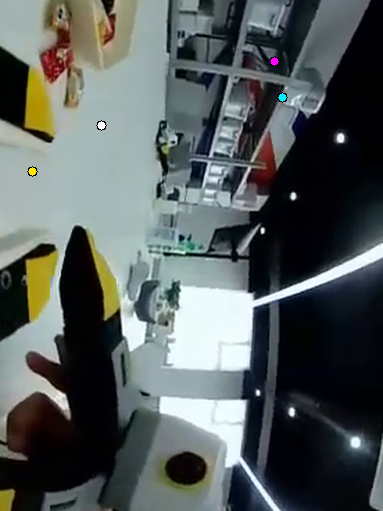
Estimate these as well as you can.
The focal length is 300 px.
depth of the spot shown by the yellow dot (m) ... 0.20
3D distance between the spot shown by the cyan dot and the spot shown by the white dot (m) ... 2.64
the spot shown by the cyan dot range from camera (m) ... 2.43
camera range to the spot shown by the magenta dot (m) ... 2.55
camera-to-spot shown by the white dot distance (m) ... 0.37
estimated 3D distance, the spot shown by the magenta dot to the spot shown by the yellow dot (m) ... 3.24
